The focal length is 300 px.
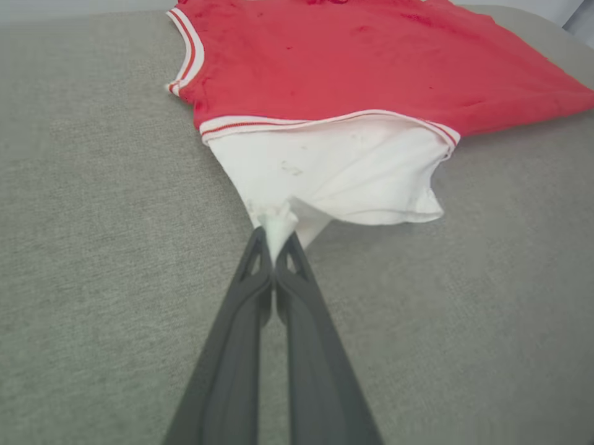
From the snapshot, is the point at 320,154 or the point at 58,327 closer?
the point at 58,327

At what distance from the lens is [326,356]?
0.062 m

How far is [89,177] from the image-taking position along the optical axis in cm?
18.0

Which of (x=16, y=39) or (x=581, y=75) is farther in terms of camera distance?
(x=581, y=75)

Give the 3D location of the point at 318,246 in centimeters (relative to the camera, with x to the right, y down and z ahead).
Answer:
(1.3, 1.4, 18.5)

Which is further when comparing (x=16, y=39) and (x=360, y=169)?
(x=16, y=39)

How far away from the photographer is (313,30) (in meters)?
0.315

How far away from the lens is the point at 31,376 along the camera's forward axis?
0.424 feet

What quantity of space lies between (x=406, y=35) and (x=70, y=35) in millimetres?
347

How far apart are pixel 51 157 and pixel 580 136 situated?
44.3 cm

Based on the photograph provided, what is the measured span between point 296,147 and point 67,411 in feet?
0.592

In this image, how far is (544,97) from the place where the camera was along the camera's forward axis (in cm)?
28.4

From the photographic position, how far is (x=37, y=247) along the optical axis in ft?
0.508

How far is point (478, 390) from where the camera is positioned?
16.7 centimetres

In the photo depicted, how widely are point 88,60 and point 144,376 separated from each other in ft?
0.828

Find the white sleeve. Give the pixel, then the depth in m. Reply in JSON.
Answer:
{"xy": [336, 167], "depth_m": 0.191}

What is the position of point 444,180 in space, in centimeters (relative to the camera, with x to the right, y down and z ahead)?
(11.0, -3.2, 22.8)

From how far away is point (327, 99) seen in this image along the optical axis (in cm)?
24.5
